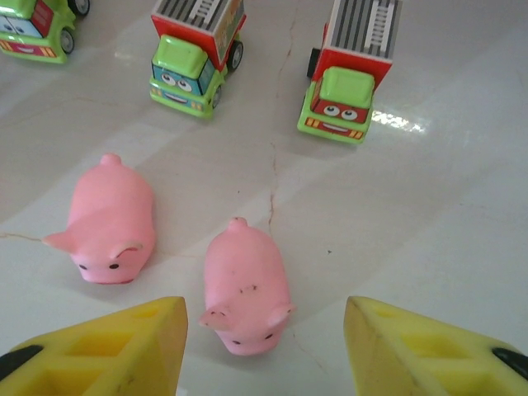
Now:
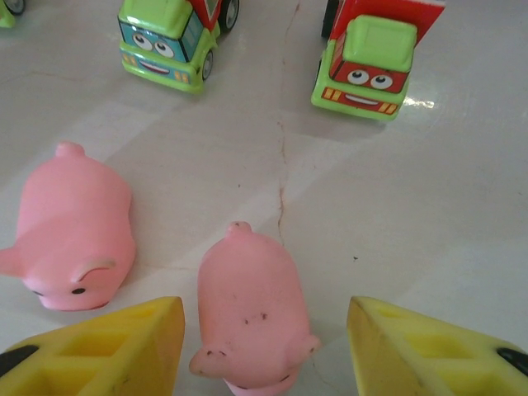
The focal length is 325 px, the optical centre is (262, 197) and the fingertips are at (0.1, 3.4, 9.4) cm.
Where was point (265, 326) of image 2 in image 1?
[255, 295]
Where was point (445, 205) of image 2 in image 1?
[402, 211]
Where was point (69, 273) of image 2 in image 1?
[109, 251]
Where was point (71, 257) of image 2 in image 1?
[110, 240]
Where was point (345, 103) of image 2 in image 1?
[323, 129]
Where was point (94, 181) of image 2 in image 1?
[129, 184]
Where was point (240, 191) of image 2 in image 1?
[239, 196]
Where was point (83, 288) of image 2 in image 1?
[118, 264]
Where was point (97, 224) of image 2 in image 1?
[130, 216]
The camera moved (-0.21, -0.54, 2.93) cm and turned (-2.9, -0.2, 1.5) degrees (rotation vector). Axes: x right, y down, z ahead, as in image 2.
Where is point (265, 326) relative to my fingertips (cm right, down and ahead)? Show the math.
Match in image 1: (255, 295)
Lens distortion: small
Without the rotation = (255, 295) rotated by (2.9, 0.2, -1.5) degrees = (259, 277)
Disparity in y = 277 - 326 = -49 px
Pixels from centre = 277 - 197 = 80 px
Depth = (focal length × move down - pixels from centre × move ahead) / disparity = (325 × (-0.54) - 80 × 2.93) / (-49) = (-175.5 - 234.4) / (-49) = -409.9 / (-49) = 8.4 cm
Right of the camera = (x - centre x) × depth / focal length = (265 - 262) × 8.4 / 325 = 0.1 cm
Down from the camera = (y - centre y) × depth / focal length = (326 - 197) × 8.4 / 325 = 3.3 cm
From the fingertips = (right, down, depth) - fingertips = (0.1, 3.3, 8.4) - (0.1, 3.4, 9.4) = (0.0, -0.1, -1.0) cm
Between the fingers? yes
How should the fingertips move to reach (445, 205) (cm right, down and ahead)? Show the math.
Match in image 1: (402, 211)
Lens distortion: small
Without the rotation = (402, 211) rotated by (2.9, 0.2, -1.5) degrees = (403, 191)
Disparity in x = 403 - 445 = -42 px
Pixels from centre = 403 - 262 = 141 px
Depth = (focal length × move right - pixels from centre × move ahead) / disparity = (325 × (-0.21) - 141 × 2.93) / (-42) = (-68.25 - 413.13) / (-42) = -481.38 / (-42) = 11.5 cm
Right of the camera = (x - centre x) × depth / focal length = (445 - 262) × 11.5 / 325 = 6.5 cm
Down from the camera = (y - centre y) × depth / focal length = (205 - 197) × 11.5 / 325 = 0.3 cm
From the fingertips = (right, down, depth) - fingertips = (6.5, 0.3, 11.5) - (0.1, 3.4, 9.4) = (6.4, -3.1, 2.1) cm
Between the fingers? no
